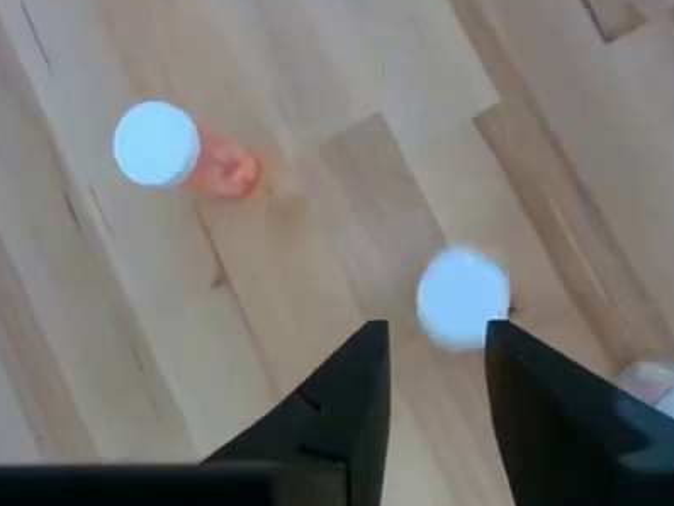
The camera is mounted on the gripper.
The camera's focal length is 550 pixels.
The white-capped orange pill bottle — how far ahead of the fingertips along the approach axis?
about 2.9 inches
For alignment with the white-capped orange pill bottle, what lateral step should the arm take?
3.2 inches left
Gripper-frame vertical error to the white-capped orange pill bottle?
1.0 inches up
